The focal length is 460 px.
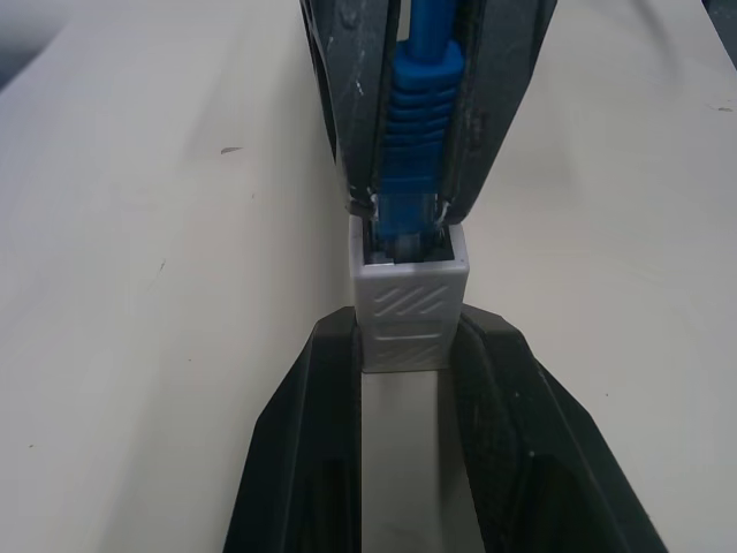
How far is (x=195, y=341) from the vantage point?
0.106 m

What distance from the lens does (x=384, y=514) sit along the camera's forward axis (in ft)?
0.272

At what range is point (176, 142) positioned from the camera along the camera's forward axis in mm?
151

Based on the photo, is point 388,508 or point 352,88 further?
point 388,508

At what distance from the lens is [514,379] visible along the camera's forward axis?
0.067m

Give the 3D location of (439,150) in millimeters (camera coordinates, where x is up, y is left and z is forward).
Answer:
(18, -10, 65)

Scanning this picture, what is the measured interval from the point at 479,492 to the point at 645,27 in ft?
0.616

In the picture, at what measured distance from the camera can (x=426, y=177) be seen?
0.222 feet

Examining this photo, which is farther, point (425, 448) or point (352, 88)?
point (425, 448)

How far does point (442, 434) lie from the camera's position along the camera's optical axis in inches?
3.57

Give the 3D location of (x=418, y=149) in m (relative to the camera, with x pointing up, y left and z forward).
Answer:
(0.018, -0.007, 0.064)

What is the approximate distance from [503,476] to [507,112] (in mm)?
50

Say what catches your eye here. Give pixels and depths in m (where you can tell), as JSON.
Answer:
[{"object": "cable", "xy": [418, 115]}, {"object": "coupler", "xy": [409, 305], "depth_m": 0.081}]

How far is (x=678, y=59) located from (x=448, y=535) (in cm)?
17.9

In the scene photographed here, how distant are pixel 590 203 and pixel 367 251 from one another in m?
0.077

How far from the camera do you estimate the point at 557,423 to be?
6.2cm

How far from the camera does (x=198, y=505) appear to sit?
8.7 cm

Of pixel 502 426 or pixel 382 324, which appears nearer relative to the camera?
pixel 502 426
